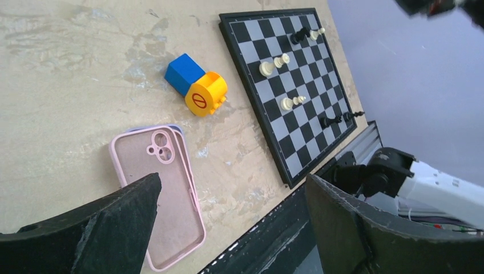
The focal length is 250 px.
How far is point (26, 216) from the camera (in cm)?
22.3
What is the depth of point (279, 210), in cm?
42.7
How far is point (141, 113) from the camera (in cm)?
30.6
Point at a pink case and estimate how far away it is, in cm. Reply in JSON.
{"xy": [178, 232], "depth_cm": 29.2}
